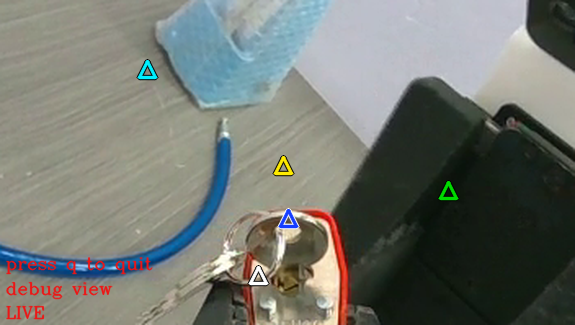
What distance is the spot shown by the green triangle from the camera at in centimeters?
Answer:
~19.5 centimetres.
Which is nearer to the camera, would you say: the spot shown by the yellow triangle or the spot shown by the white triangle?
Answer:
The spot shown by the white triangle.
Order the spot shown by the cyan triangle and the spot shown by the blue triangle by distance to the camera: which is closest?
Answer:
The spot shown by the blue triangle.
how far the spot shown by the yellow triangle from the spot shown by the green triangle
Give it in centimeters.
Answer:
~54.6 centimetres.
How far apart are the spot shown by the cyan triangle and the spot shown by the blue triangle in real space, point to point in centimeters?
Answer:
~59.4 centimetres.
